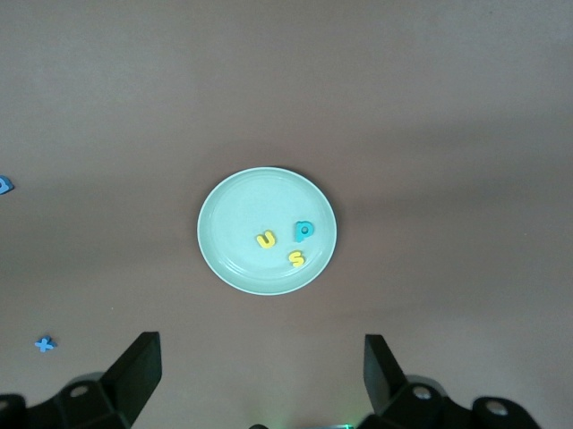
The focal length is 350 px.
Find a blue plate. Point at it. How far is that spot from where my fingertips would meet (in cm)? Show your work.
Where the fingertips would meet: pixel (265, 341), depth ≈ 16.4 cm
Blue plate: pixel (267, 222), depth ≈ 50.9 cm
Forward = object depth − fingertip depth = 50.9 − 16.4 = 34.5 cm
Right of the fingertips ≈ -2.1 cm
Down from the fingertips ≈ -4.9 cm
Distance = √(forward² + right² + down²) = √(34.5² + (-2.1)² + (-4.9)²) = 34.9 cm
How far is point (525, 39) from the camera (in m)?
0.428
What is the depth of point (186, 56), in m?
0.434
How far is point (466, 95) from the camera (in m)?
0.450
